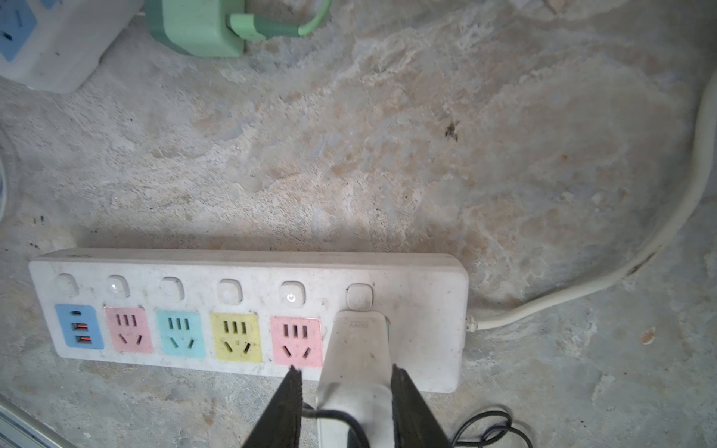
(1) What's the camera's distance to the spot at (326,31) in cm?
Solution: approx. 15.3 centimeters
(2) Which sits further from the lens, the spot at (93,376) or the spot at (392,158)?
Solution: the spot at (93,376)
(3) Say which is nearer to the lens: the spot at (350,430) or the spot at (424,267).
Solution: the spot at (350,430)
